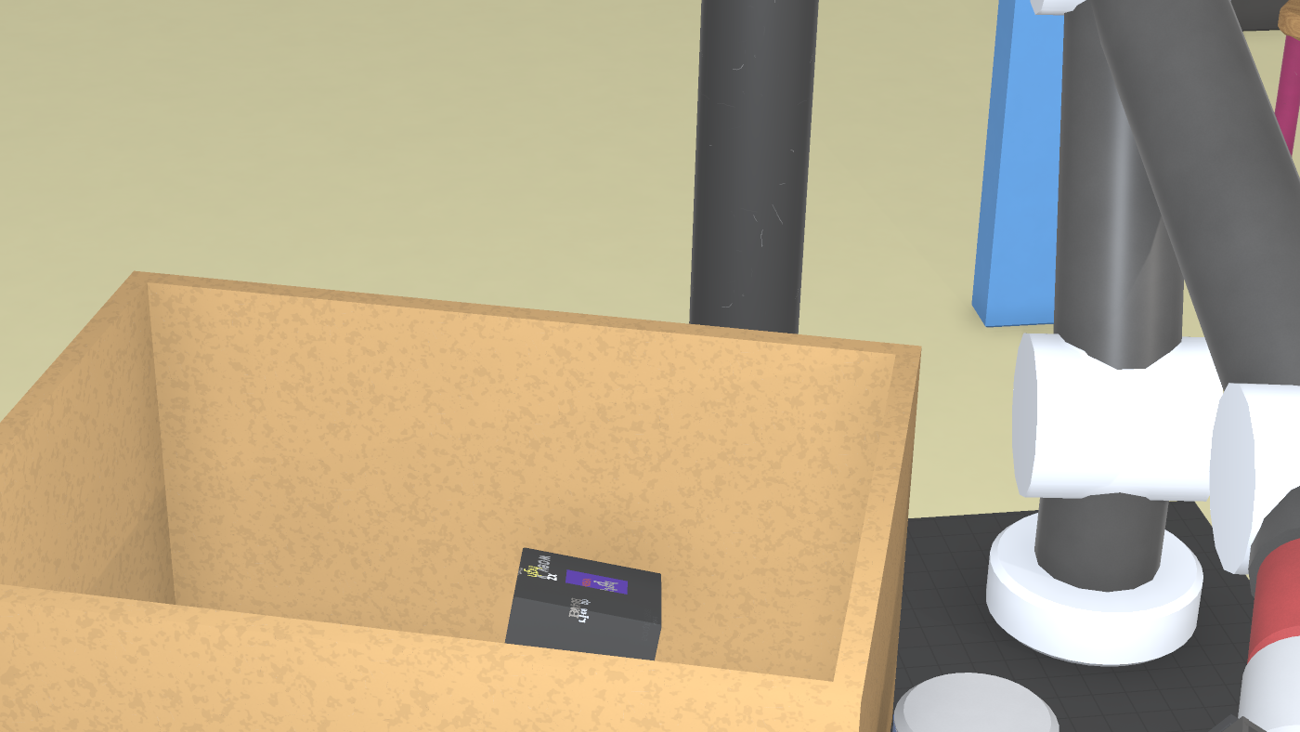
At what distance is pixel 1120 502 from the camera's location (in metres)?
1.27

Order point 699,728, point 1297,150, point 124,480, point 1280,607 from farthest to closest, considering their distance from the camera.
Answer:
point 1297,150 → point 124,480 → point 1280,607 → point 699,728

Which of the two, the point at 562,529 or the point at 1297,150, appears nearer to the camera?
the point at 562,529

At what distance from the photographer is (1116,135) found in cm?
124.4

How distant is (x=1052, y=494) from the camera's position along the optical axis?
1.27 metres

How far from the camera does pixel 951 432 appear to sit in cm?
282.3

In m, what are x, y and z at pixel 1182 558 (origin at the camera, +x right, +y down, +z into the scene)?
(0.298, 0.108, 1.329)

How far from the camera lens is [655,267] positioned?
3.22 metres

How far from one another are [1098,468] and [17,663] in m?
0.58

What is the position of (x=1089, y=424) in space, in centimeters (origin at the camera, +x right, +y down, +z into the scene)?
(23.0, 3.0, 124.2)

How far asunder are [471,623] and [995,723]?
1.038ft

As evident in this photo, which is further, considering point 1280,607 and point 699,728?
point 1280,607

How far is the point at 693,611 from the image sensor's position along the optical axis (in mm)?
1227

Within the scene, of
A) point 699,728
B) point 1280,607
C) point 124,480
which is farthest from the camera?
point 124,480

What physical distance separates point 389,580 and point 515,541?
76 millimetres

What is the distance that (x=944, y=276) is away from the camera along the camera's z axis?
10.532 ft

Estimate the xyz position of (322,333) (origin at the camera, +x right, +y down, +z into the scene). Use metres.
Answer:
(-0.164, -0.017, 1.190)

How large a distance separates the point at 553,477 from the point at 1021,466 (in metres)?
0.27

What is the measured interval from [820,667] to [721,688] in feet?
1.12

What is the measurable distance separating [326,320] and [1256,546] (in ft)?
1.52

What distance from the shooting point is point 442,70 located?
387.9cm

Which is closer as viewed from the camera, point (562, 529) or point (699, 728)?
point (699, 728)

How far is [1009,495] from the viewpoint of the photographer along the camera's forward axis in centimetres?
269.4
